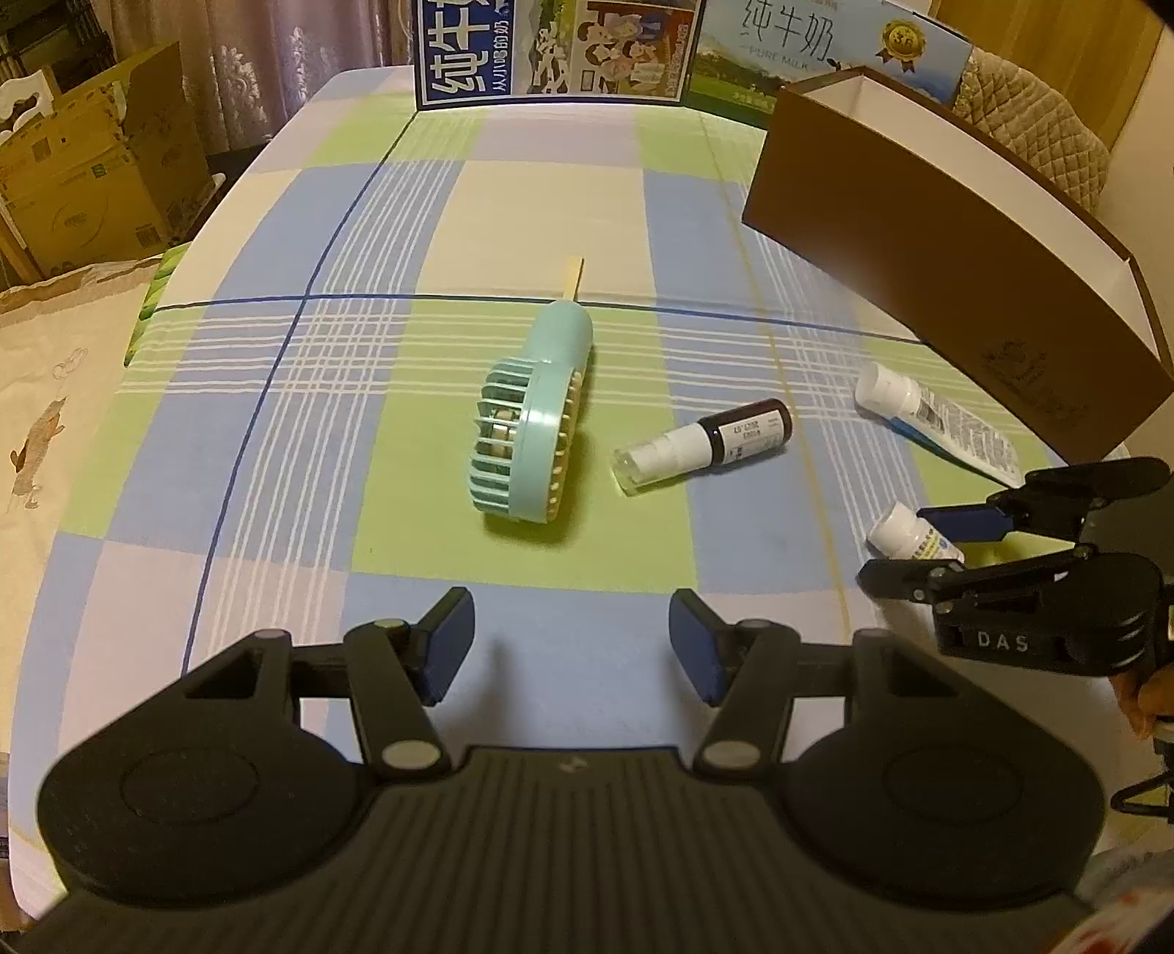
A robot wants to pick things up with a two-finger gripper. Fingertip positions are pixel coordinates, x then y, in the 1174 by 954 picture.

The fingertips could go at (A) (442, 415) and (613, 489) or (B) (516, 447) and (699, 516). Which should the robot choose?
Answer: A

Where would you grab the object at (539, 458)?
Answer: [[454, 439], [594, 466]]

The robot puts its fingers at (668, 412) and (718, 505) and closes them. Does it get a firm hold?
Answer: Yes

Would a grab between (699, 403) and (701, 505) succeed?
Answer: Yes

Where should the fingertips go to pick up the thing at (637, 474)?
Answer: [[685, 418], [725, 490]]

